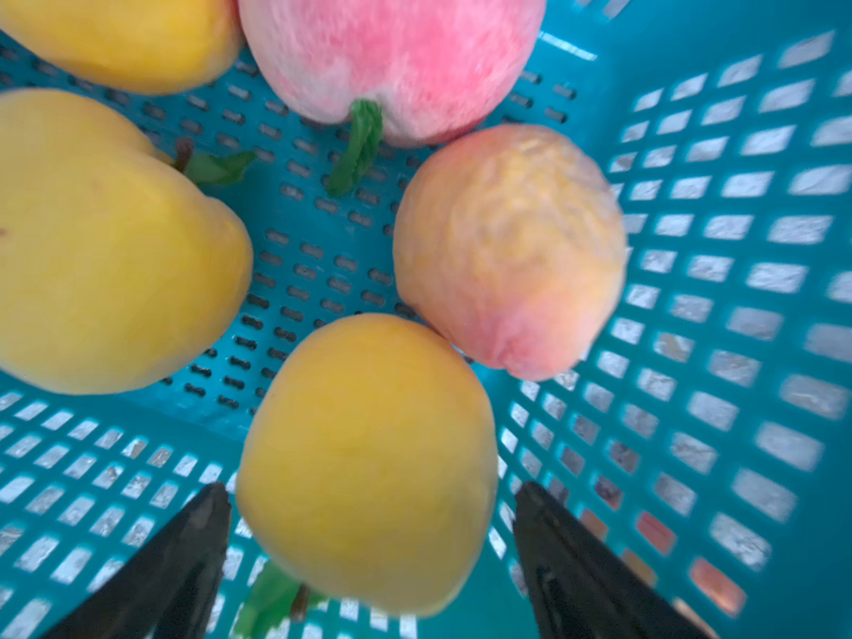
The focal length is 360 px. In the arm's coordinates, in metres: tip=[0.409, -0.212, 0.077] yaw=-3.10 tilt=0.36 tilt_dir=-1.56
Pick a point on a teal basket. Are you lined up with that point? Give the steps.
Teal basket: at (710, 440)
Where the gripper would land: (374, 504)
Error right in the picture ≈ 0.077 m
Error up in the picture ≈ 0.022 m
Picture right, in the arm's axes = (cos(yaw), sin(yaw)) = (cos(-3.10), sin(-3.10)) = (-0.999, -0.042)
Picture up, in the arm's axes = (-sin(yaw), cos(yaw)) = (0.042, -0.999)
Move = error right × picture right + error up × picture up = 0.077 × (-0.999, -0.042) + 0.022 × (0.042, -0.999) = (-0.076, -0.025) m
Goal = tip + move = (0.409, -0.212) + (-0.076, -0.025) = (0.333, -0.237) m
Length of the move = √((-0.076)² + (-0.025)²) = 0.080 m
Lined up (within 0.02 m)? 0.080 ≥ 0.02, so no
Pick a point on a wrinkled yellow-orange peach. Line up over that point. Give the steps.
Wrinkled yellow-orange peach: at (508, 234)
Where the gripper would land: (374, 504)
Error right in the picture ≈ 0.032 m
Error up in the picture ≈ 0.066 m
Picture right, in the arm's axes = (cos(yaw), sin(yaw)) = (cos(-3.10), sin(-3.10)) = (-0.999, -0.042)
Picture up, in the arm's axes = (-sin(yaw), cos(yaw)) = (0.042, -0.999)
Move = error right × picture right + error up × picture up = 0.032 × (-0.999, -0.042) + 0.066 × (0.042, -0.999) = (-0.029, -0.067) m
Goal = tip + move = (0.409, -0.212) + (-0.029, -0.067) = (0.380, -0.279) m
Length of the move = √((-0.029)² + (-0.067)²) = 0.073 m
Lined up before moving (within 0.02 m)? 0.073 ≥ 0.02, so no
